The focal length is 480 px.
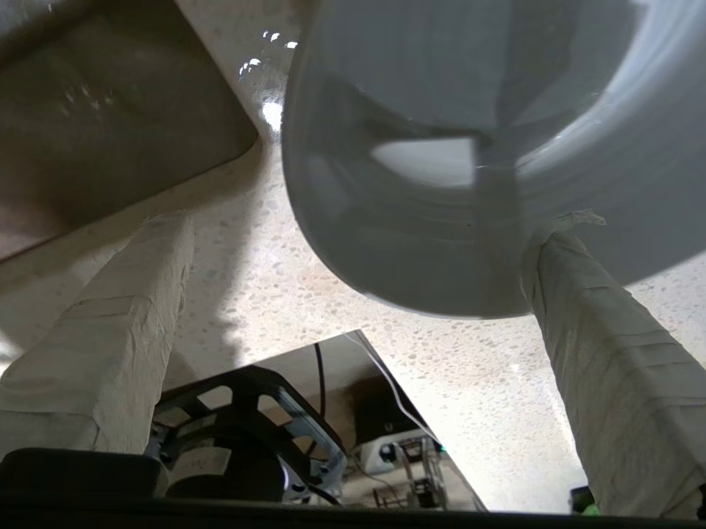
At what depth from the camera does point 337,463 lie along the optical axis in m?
0.39

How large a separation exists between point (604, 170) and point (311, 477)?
32.0 cm

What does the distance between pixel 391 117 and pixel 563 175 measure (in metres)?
0.06

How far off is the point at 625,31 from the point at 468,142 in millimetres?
49

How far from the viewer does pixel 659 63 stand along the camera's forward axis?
0.14m

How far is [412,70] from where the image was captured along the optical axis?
0.14 m

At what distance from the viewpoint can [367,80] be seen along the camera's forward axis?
0.441 ft

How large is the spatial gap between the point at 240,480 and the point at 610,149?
0.981 feet

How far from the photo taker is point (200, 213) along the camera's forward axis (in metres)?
0.15

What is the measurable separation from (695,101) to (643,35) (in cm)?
2.3

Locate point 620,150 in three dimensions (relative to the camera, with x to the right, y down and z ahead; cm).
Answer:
(8.0, -3.4, 14.8)

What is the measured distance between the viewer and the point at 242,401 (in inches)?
13.90

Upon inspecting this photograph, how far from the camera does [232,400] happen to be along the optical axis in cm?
35.5

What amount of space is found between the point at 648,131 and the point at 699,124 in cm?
1.2

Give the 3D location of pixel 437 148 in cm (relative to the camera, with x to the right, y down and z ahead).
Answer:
(2.6, -3.6, 15.1)

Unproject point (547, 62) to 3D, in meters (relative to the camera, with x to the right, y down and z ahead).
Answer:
(0.055, -0.058, 0.139)

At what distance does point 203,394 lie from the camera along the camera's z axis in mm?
353

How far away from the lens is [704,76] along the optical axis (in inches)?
5.29
